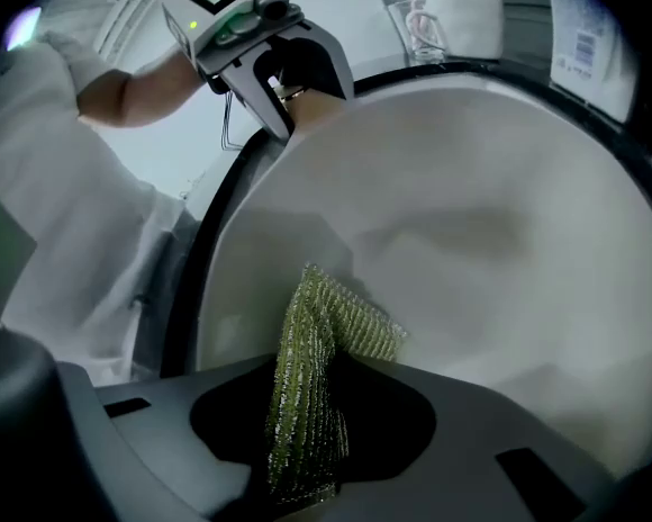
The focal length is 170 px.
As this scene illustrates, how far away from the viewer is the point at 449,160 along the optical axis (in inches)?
4.61

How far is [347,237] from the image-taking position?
15.5cm

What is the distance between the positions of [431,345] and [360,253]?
0.10 metres

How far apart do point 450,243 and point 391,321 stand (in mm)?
84

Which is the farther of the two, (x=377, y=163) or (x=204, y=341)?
(x=377, y=163)

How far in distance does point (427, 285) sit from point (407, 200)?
7.7cm

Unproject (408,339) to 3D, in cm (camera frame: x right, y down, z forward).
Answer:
(6.3, 5.8, 11.4)

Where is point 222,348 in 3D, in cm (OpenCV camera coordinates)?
(-5.8, 4.8, 7.9)

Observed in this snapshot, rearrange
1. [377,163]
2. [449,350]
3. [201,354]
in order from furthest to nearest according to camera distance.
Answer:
[377,163]
[449,350]
[201,354]

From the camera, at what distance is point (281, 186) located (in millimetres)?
116

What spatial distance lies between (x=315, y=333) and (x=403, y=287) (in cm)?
8.1

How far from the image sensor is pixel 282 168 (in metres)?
0.11

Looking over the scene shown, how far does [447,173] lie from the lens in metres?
0.12

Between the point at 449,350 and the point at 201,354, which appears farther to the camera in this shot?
the point at 449,350

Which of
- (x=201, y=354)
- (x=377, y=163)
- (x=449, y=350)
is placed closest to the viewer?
(x=201, y=354)

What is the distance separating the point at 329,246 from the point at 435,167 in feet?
0.39

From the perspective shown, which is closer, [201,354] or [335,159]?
[201,354]

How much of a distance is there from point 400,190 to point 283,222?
10.6 centimetres

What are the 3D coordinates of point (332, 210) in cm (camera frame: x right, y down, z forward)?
(0.5, -4.3, 14.4)

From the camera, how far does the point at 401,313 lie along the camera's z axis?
0.12 metres

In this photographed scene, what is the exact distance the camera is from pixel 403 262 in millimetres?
142

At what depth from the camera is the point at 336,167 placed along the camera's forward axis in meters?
0.12

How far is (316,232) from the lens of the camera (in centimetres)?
14.3
